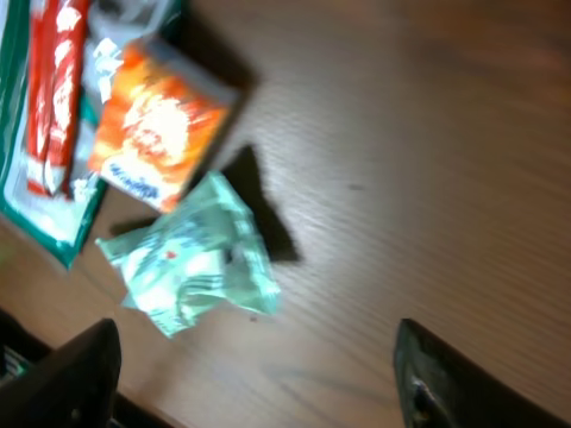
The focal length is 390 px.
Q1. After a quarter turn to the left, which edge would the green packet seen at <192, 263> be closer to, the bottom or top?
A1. bottom

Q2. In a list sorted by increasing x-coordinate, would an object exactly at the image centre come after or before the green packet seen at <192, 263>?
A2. after

